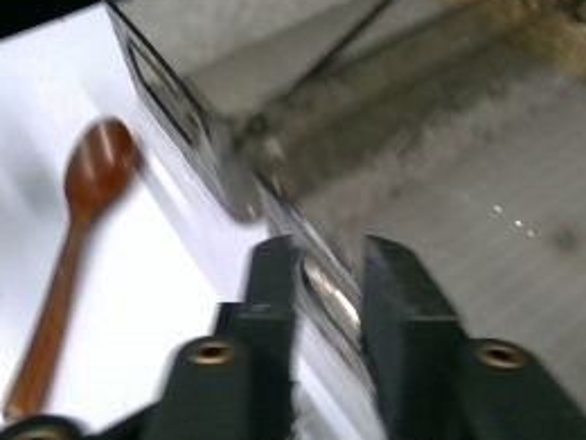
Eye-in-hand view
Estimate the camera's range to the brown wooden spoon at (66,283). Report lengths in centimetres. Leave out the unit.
24.5
